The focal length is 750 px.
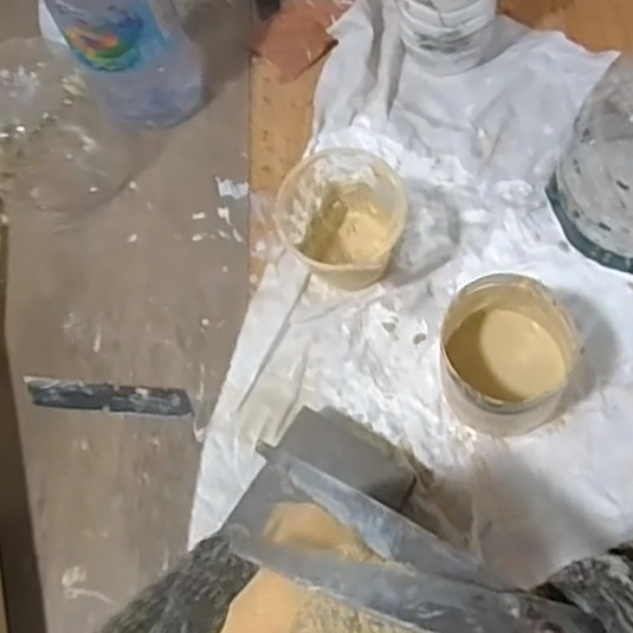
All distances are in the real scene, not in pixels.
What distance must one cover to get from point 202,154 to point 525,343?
0.247 meters

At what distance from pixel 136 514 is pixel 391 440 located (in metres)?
0.140

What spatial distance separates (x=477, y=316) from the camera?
397 mm

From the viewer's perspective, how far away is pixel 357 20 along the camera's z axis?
1.622 ft

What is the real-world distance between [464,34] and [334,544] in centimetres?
34.0

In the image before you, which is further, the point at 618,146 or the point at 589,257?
the point at 589,257

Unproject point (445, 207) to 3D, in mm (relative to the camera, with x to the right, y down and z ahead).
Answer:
(80, -67, 456)

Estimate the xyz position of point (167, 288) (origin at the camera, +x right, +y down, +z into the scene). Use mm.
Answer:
(-90, -18, 464)

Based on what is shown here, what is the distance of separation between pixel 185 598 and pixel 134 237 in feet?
0.935

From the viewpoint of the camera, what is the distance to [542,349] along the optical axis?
388 millimetres

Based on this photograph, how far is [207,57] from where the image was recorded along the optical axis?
532 millimetres

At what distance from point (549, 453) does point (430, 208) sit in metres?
0.160

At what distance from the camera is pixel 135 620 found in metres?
0.256

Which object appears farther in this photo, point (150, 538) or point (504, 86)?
point (504, 86)

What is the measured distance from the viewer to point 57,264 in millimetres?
476

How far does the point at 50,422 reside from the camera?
435mm

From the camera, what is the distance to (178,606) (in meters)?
0.240

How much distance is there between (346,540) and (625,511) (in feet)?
0.653

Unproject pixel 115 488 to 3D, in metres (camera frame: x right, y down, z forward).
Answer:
(-0.108, 0.091, 0.419)

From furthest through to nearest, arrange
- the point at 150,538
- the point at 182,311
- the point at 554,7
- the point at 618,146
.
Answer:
1. the point at 554,7
2. the point at 182,311
3. the point at 150,538
4. the point at 618,146

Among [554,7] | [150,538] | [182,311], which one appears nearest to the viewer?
[150,538]

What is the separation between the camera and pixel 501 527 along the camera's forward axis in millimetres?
383

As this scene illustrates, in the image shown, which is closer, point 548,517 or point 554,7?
point 548,517
